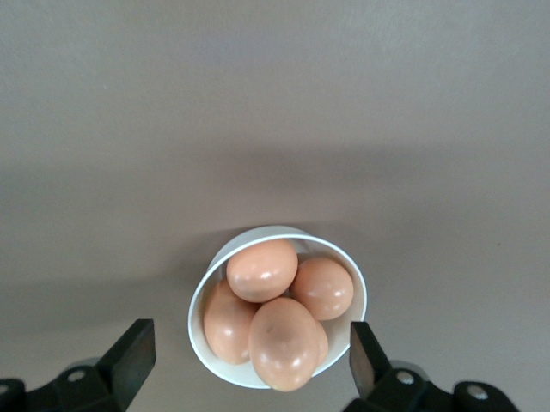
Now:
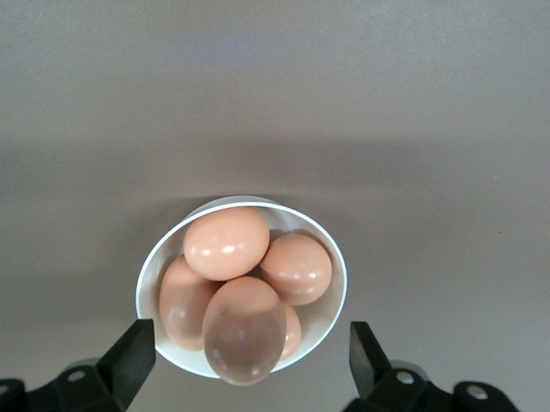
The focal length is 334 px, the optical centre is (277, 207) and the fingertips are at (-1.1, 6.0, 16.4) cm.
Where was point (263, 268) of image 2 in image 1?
[294, 288]
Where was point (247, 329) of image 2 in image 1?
[289, 343]
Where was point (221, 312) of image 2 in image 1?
[265, 330]
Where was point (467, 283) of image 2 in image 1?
[472, 290]
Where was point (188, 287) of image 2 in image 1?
[232, 310]
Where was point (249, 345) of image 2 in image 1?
[291, 357]
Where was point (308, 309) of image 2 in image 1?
[333, 322]
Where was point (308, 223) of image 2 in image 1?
[331, 248]
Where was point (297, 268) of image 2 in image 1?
[324, 288]
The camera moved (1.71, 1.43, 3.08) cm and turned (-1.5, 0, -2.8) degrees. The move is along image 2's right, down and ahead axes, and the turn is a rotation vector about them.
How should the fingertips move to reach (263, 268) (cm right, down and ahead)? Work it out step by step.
In image 1: (294, 288)
Lens distortion: small
With the camera's turn undone = (294, 288) rotated by (1.5, 0, 2.8) degrees = (290, 280)
Shift in x = 290 - 263 = 27 px
Pixels from centre = 290 - 277 = 13 px
Depth = (focal length * move right - pixels from centre * move ahead) / shift = (334 * 1.71 - 13 * 3.08) / 27 = (571.14 - 40.04) / 27 = 531.1 / 27 = 19.7 cm
Right of the camera = (x - centre x) * depth / focal length = (263 - 277) * 19.7 / 334 = -0.8 cm
Down from the camera = (y - centre y) * depth / focal length = (268 - 207) * 19.7 / 334 = 3.6 cm
From the fingertips = (right, down, depth) - fingertips = (-0.8, 3.6, 19.7) - (-1.1, 6.0, 16.4) = (0.3, -2.4, 3.3) cm
Between the fingers? no
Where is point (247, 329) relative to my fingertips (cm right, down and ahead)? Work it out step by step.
In image 1: (289, 343)
Lens distortion: small
With the camera's turn undone = (289, 343) rotated by (1.5, 0, 2.8) degrees = (282, 333)
Shift in x = 282 - 247 = 35 px
Pixels from centre = 282 - 277 = 5 px
Depth = (focal length * move right - pixels from centre * move ahead) / shift = (334 * 1.71 - 5 * 3.08) / 35 = (571.14 - 15.4) / 35 = 555.74 / 35 = 15.9 cm
Right of the camera = (x - centre x) * depth / focal length = (247 - 277) * 15.9 / 334 = -1.4 cm
Down from the camera = (y - centre y) * depth / focal length = (329 - 207) * 15.9 / 334 = 5.8 cm
From the fingertips = (right, down, depth) - fingertips = (-1.4, 5.8, 15.9) - (-1.1, 6.0, 16.4) = (-0.3, -0.2, -0.5) cm
Between the fingers? yes
